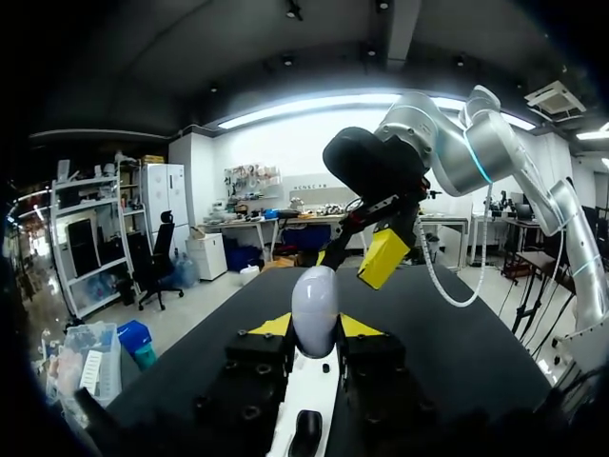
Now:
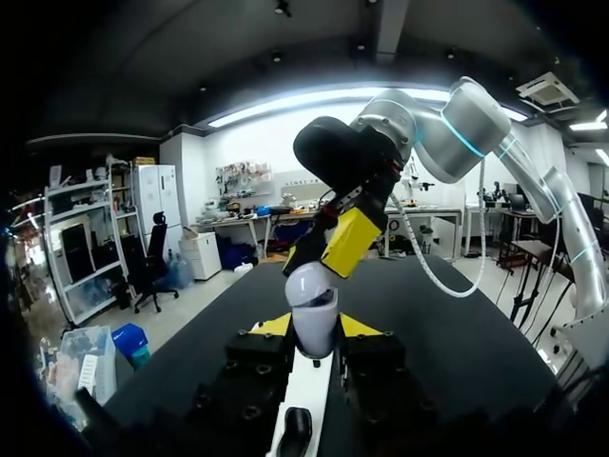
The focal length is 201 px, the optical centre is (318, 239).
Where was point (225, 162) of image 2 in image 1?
[234, 163]
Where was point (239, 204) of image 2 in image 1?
[247, 206]
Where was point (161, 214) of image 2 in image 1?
[168, 213]
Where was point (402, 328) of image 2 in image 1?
[408, 337]
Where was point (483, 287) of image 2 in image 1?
[486, 296]
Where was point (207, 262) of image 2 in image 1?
[214, 262]
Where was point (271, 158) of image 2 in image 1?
[280, 162]
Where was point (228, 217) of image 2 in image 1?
[236, 219]
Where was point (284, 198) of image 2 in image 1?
[292, 202]
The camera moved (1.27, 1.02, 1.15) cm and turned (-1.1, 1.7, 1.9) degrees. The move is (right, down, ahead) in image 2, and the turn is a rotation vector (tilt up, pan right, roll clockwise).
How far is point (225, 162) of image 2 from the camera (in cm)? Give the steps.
Same point in image 1: (234, 163)
Lens distortion: too large to triangulate
Depth ≈ 326.8 cm
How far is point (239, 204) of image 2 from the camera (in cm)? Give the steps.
Same point in image 1: (247, 206)
Lens distortion: small
With the camera's turn undone = (247, 206) rotated by (1.1, -1.7, -1.9) degrees = (239, 204)
Shift in x = 239 - 239 = 0 px, too small to triangulate
Depth ≈ 331.6 cm
